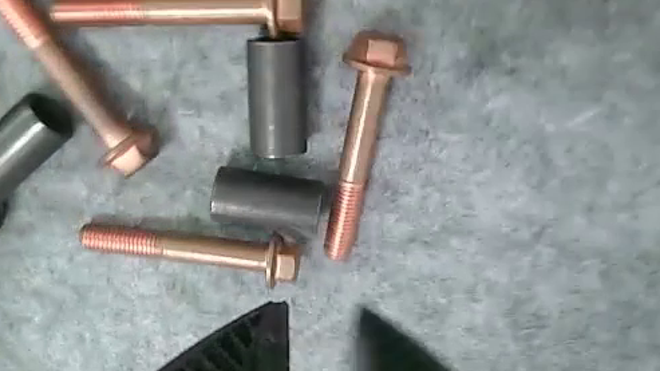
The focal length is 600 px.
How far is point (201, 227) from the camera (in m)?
0.208
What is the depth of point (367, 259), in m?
0.212
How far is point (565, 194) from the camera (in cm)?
20.1
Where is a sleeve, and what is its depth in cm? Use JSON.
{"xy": [267, 200], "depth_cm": 18.8}
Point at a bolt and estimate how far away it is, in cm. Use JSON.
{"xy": [190, 248], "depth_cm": 20.4}
